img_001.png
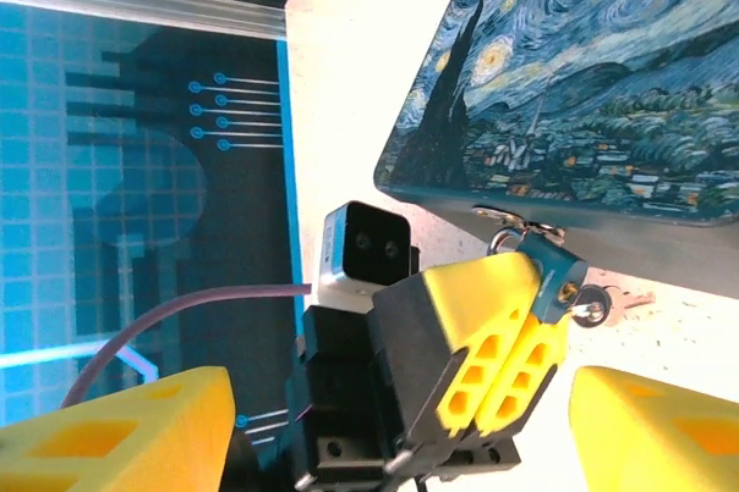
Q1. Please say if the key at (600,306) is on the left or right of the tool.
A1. right

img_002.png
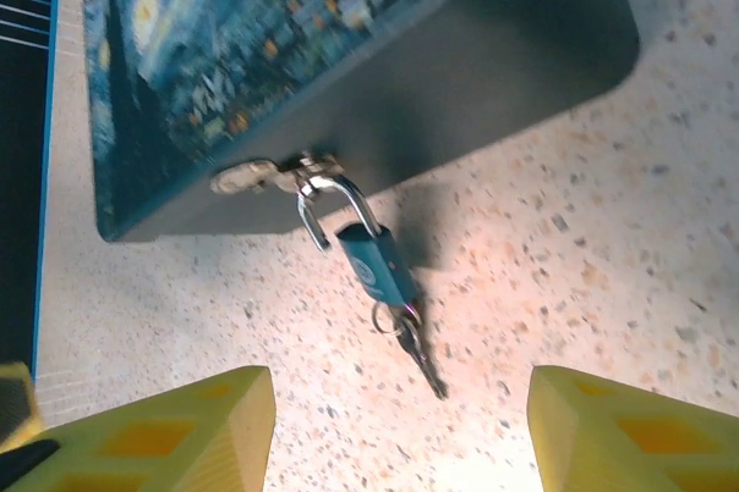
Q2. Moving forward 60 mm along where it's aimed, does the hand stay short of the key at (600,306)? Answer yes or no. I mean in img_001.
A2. Yes.

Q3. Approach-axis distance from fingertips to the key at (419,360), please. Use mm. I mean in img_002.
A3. 54

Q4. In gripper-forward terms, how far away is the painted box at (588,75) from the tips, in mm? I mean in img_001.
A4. 93

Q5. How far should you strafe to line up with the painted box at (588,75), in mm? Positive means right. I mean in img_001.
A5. 62

